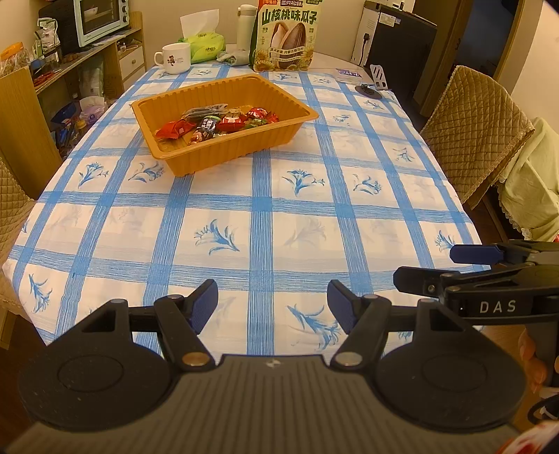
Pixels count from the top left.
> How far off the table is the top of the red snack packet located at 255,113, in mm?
20 millimetres
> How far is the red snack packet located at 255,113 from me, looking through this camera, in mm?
480 millimetres
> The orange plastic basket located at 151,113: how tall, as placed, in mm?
66 millimetres
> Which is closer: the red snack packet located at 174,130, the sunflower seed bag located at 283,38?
The red snack packet
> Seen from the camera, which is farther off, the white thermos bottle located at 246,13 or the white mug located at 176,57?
The white thermos bottle
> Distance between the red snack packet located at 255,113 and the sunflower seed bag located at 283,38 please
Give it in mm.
330 millimetres
